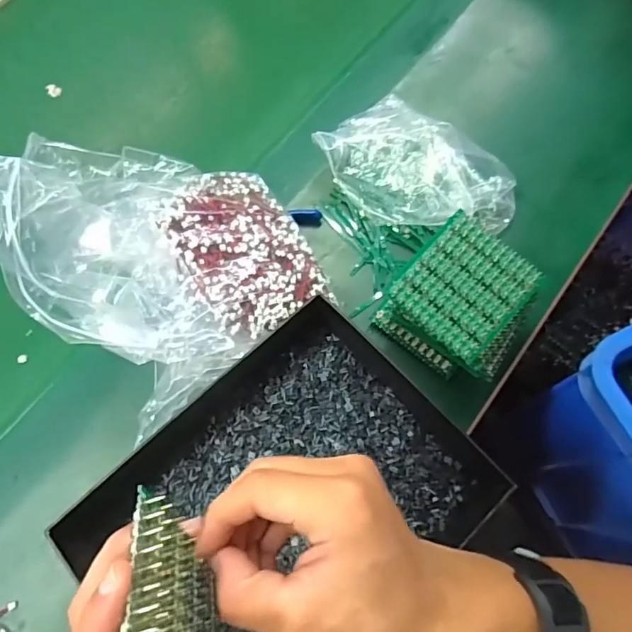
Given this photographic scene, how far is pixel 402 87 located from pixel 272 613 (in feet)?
1.62

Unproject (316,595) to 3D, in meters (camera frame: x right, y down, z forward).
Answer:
(0.000, 0.114, 0.203)

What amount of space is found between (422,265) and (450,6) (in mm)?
363

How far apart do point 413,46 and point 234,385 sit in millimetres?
407

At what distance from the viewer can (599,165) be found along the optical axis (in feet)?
1.56

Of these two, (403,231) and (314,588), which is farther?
(403,231)

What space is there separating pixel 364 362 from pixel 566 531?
1.706 ft

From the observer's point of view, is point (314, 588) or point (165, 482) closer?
point (314, 588)

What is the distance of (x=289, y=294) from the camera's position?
37.9cm

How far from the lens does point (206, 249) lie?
366 millimetres

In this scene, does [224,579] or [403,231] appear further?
[403,231]

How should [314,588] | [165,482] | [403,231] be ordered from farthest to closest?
[403,231] → [165,482] → [314,588]

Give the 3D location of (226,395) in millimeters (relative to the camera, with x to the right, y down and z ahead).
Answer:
(-67, 59, 372)

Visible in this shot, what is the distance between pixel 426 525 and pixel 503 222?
26.8 cm

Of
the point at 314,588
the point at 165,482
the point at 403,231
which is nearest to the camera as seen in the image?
the point at 314,588

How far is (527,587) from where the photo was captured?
0.810 feet

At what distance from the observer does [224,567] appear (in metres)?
0.21

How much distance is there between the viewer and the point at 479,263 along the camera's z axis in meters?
0.37

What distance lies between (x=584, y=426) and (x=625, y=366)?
0.21 metres

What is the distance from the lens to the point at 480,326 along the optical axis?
0.36 m

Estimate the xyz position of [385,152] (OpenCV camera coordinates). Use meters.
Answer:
(0.067, -0.157, 0.476)

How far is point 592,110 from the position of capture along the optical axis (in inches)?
20.19

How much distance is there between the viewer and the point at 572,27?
580 millimetres
